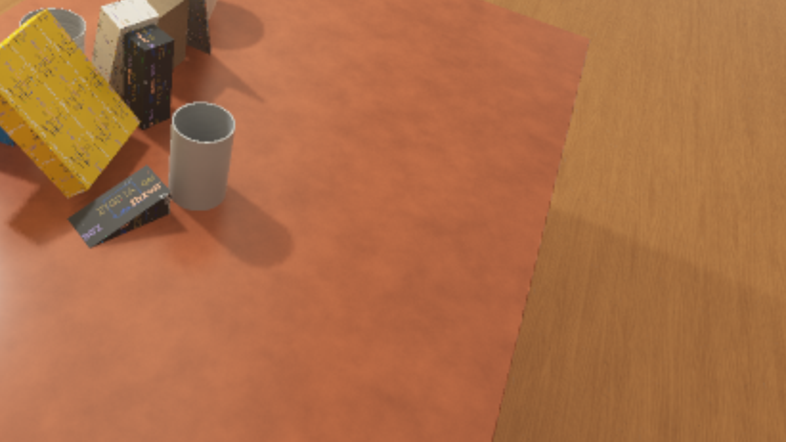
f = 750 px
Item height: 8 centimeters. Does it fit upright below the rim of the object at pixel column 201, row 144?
yep
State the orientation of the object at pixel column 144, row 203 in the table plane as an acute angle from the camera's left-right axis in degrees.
45
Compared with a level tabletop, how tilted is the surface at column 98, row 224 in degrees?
20
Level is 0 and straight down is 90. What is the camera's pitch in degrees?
44
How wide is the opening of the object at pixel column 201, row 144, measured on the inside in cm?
8
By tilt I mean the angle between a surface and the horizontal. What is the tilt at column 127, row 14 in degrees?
15
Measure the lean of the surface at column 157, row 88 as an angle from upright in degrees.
0
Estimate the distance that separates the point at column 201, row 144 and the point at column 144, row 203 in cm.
12
